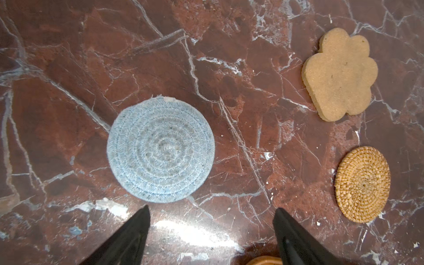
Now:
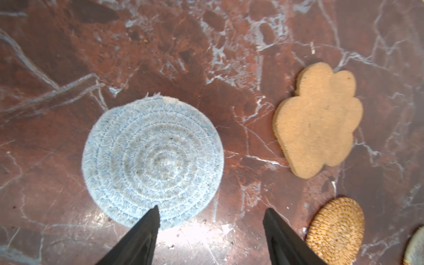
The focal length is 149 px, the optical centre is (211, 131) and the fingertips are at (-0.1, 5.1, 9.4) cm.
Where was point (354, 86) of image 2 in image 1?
[368, 48]
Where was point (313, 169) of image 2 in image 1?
[337, 113]
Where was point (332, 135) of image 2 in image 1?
[352, 87]
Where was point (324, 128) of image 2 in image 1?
[344, 80]
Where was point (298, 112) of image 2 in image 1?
[321, 65]
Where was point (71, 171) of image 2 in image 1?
[165, 92]
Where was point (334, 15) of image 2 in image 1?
out of view
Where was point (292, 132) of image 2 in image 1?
[318, 80]
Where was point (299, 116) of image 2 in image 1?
[323, 68]
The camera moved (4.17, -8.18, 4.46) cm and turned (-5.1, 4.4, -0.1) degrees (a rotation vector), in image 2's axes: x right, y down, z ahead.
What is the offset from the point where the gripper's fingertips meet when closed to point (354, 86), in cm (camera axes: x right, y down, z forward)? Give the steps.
Same point in image 1: (368, 48)
Lens distortion: small, but non-square pixels can throw off triangulation
Depth ≈ 17.8 cm
Right of the camera ≈ 17.1 cm
Down from the camera ≈ -5.1 cm
From the fingertips = (right, down, depth) - fingertips = (17.1, -5.1, 17.8) - (-0.1, 5.1, 9.4) = (17.2, -10.2, 8.4) cm
Between the fingers? no
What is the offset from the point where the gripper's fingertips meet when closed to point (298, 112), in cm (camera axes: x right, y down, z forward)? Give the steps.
Same point in image 1: (321, 65)
Lens distortion: small
Without the rotation = (321, 65) rotated by (5.1, -4.4, 0.1) degrees = (309, 53)
Disparity in y = 53 - 112 = -59 px
Pixels from centre = 53 - 131 = -78 px
Depth = (focal length × move down - pixels from centre × move ahead) / disparity = (149 × (-8.18) - (-78) × 4.46) / (-59) = (-1218.82 - (-347.88)) / (-59) = -870.94 / (-59) = 14.8 cm
Right of the camera = (x - centre x) × depth / focal length = (298 - 211) × 14.8 / 149 = 8.6 cm
Down from the camera = (y - centre y) × depth / focal length = (112 - 131) × 14.8 / 149 = -1.9 cm
From the fingertips = (right, down, depth) - fingertips = (8.6, -1.9, 14.8) - (-0.1, 5.1, 9.4) = (8.7, -7.0, 5.4) cm
Between the fingers? no
